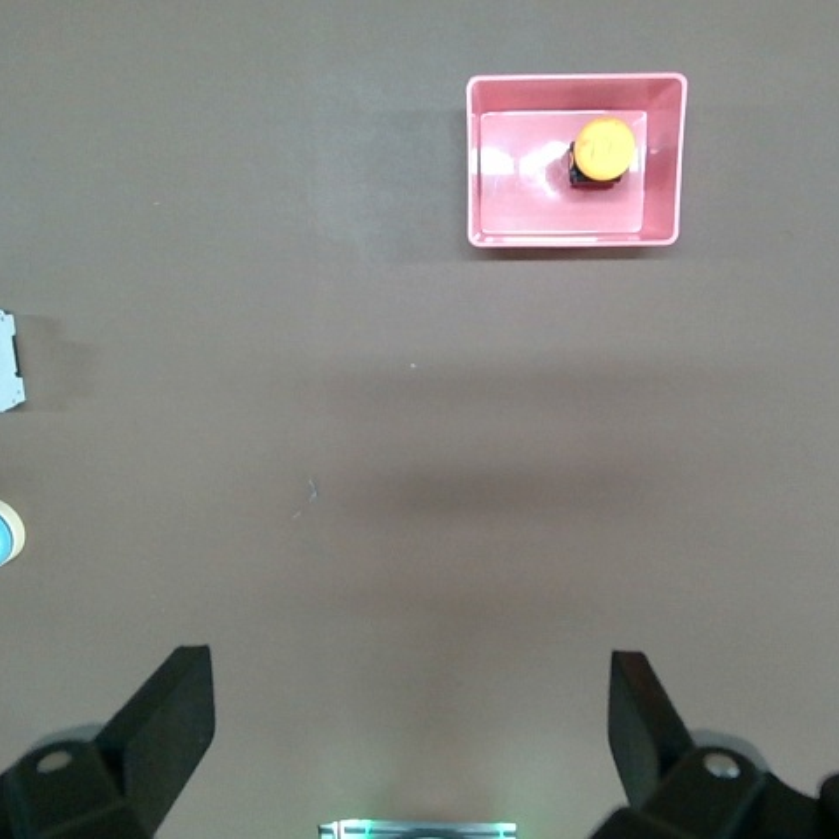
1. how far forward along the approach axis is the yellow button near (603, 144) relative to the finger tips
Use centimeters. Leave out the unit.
29.9
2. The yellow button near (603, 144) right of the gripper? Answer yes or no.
yes
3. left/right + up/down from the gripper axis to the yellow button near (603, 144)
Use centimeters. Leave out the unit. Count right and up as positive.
(10.6, 20.7)
